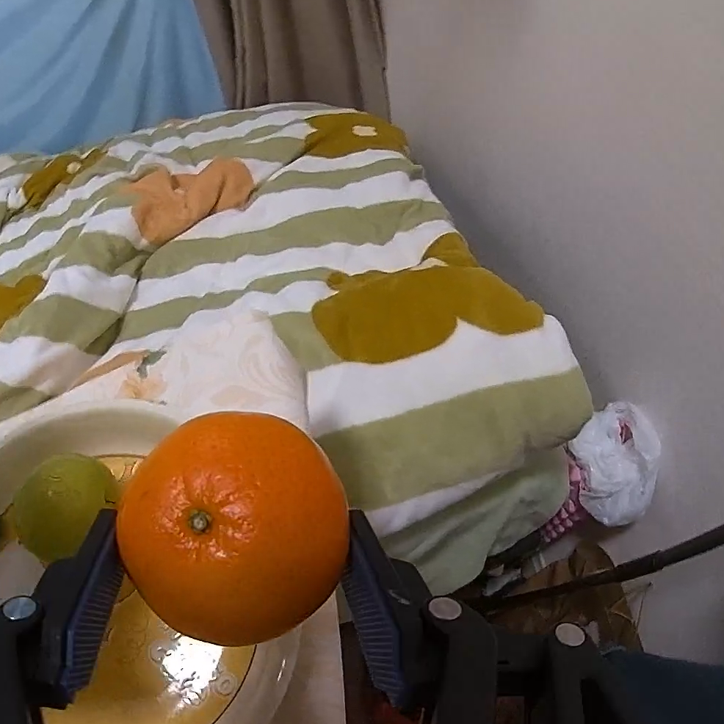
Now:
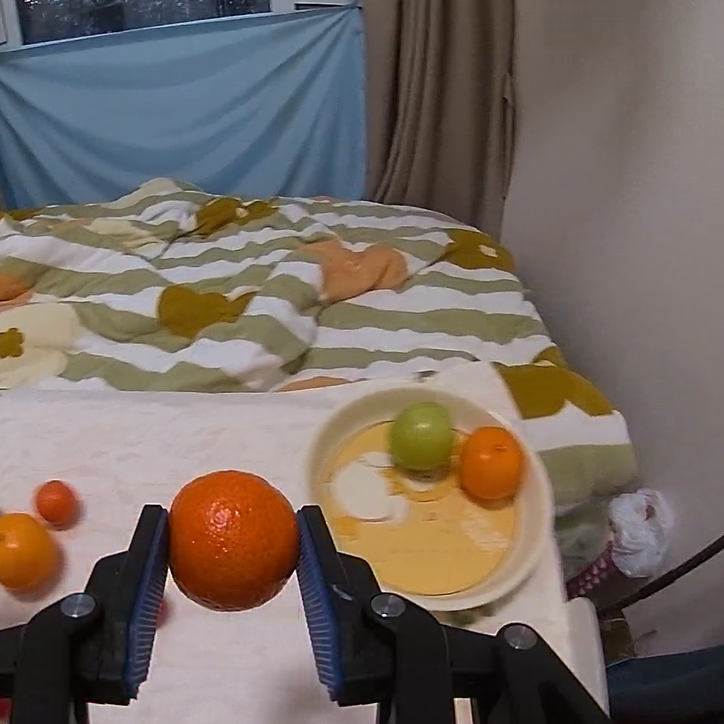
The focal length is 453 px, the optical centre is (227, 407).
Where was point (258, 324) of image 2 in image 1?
[42, 310]
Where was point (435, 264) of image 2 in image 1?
[292, 163]
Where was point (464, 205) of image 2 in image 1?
[341, 87]
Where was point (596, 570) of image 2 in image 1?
[566, 514]
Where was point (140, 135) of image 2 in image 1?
out of view
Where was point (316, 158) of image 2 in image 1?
[162, 82]
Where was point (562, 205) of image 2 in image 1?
[446, 57]
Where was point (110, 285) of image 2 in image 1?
out of view
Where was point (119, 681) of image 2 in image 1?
on the gripper
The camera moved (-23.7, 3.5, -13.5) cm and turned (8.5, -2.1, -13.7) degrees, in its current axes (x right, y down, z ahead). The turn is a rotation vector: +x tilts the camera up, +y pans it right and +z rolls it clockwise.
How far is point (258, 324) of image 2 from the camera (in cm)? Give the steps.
Same point in image 1: (42, 310)
Lens distortion: too large to triangulate
Estimated depth: about 70.1 cm
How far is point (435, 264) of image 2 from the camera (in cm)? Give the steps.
Same point in image 1: (292, 163)
Lens distortion: too large to triangulate
Estimated depth: about 90.2 cm
